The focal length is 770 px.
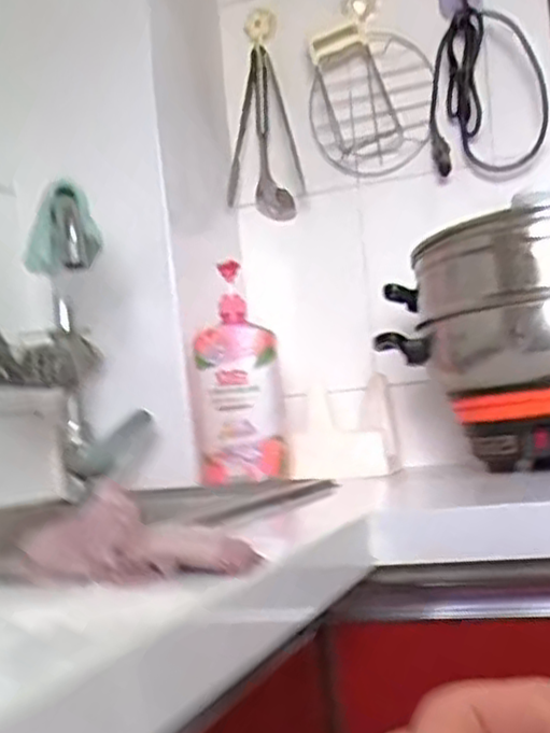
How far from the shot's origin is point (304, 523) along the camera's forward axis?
3.327 ft

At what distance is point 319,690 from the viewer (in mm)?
662

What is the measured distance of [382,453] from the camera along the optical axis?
101.6 cm

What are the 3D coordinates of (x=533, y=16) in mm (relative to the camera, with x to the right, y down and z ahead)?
(314, -414, 971)

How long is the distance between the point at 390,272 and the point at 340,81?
25.6 cm

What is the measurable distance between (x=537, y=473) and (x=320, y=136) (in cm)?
57.5

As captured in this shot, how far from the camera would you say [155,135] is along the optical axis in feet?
3.458

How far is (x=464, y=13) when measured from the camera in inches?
40.32

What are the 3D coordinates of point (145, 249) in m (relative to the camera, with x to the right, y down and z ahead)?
(-0.164, -0.146, 1.075)

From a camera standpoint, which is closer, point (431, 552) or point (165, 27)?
point (431, 552)

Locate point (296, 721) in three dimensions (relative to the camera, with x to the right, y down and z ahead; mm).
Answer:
(17, 309, 635)

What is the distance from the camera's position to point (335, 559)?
0.596 metres

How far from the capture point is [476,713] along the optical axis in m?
0.197

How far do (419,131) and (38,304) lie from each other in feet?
1.794

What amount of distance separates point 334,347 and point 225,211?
0.795 ft

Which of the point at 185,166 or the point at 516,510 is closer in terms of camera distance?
the point at 516,510

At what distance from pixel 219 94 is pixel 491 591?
82.3 centimetres

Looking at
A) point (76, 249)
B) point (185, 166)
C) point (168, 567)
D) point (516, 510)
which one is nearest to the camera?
point (168, 567)

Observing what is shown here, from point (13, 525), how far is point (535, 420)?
0.616 meters

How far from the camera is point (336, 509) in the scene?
3.263 ft

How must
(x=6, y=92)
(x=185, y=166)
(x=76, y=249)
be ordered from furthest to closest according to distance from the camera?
(x=185, y=166) > (x=6, y=92) > (x=76, y=249)

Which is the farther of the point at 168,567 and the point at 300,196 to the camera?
the point at 300,196

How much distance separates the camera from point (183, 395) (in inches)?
41.14
